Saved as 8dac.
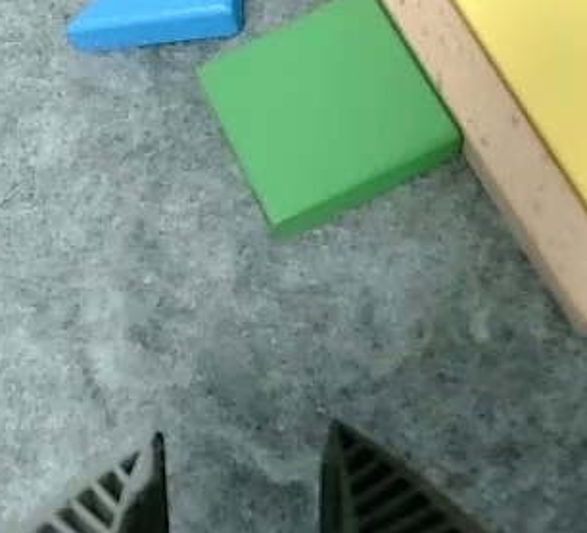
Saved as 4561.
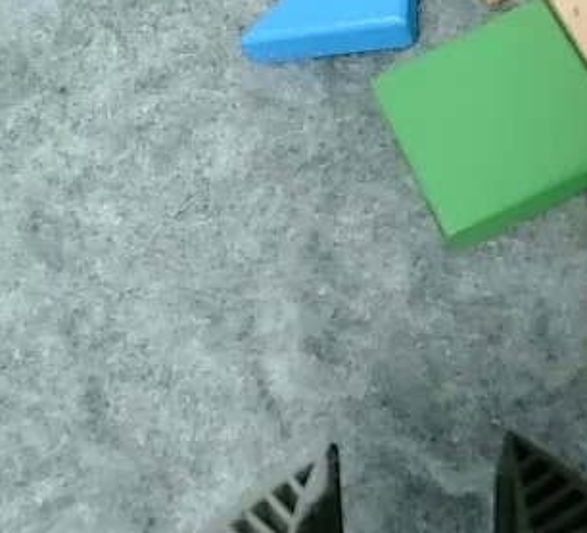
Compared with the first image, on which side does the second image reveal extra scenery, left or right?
left

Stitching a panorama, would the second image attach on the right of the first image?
no

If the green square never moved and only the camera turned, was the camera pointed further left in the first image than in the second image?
no

